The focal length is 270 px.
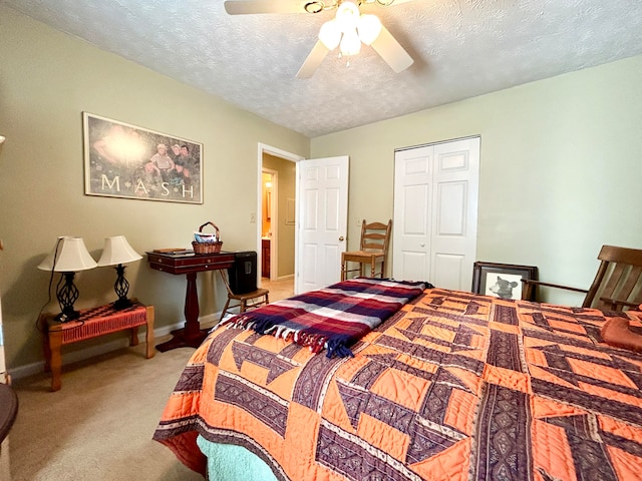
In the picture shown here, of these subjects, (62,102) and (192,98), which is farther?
(192,98)

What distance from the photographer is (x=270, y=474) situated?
0.86 m

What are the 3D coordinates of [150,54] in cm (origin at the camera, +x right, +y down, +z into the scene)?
(-138, -151, 220)

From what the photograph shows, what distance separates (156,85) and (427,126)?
2.84m

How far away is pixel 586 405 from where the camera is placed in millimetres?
660

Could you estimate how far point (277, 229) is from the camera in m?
5.32

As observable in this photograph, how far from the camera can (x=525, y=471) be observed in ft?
1.68

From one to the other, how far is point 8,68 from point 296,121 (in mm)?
2501

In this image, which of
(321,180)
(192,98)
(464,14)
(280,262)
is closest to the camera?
(464,14)

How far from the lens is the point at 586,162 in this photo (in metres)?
2.35

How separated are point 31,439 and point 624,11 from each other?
4.14 meters

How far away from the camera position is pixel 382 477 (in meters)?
0.64

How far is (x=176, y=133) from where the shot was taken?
264 cm

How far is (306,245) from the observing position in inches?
163

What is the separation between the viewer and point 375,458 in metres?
0.66

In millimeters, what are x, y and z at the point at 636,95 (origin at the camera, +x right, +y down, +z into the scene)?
(2505, -1151, 2145)

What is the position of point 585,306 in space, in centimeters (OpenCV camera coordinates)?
(197, 49, 201)

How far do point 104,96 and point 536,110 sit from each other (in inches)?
150

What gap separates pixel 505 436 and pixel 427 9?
2.17m

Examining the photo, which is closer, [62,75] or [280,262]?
[62,75]

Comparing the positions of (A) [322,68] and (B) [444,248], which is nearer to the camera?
(A) [322,68]

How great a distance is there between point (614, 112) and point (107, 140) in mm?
4166

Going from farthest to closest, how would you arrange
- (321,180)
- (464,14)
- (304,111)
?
1. (321,180)
2. (304,111)
3. (464,14)
